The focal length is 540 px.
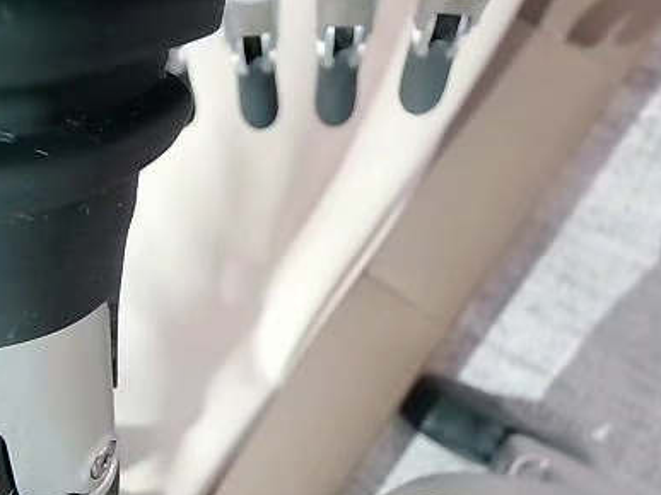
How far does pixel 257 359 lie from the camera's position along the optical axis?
330 mm

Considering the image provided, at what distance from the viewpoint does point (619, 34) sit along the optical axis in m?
0.406

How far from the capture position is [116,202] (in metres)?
0.060

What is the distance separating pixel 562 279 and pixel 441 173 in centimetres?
27.8

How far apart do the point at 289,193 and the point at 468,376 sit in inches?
15.03

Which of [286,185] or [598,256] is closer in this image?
[286,185]

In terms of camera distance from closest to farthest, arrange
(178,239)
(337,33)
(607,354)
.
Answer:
(337,33)
(178,239)
(607,354)

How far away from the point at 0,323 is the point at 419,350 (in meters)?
0.347

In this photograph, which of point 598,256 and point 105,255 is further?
point 598,256

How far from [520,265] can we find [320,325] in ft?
1.048

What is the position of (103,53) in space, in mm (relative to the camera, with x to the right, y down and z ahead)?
(-20, -17, 46)

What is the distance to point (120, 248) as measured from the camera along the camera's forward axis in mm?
67

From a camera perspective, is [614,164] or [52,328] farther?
[614,164]

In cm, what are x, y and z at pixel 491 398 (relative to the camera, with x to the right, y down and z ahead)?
(16.2, 15.5, 58.0)

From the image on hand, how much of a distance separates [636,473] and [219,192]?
1.654 ft

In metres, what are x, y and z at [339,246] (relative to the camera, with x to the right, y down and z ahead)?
(0.005, -0.001, 0.335)

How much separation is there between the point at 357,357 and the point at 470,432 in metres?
0.248

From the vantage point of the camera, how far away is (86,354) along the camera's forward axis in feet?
0.222

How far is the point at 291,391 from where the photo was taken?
1.166 ft

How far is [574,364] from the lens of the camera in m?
0.571

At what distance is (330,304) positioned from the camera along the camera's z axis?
348 millimetres

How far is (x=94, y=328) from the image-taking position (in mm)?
68

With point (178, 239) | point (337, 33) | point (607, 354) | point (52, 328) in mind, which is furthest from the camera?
point (607, 354)
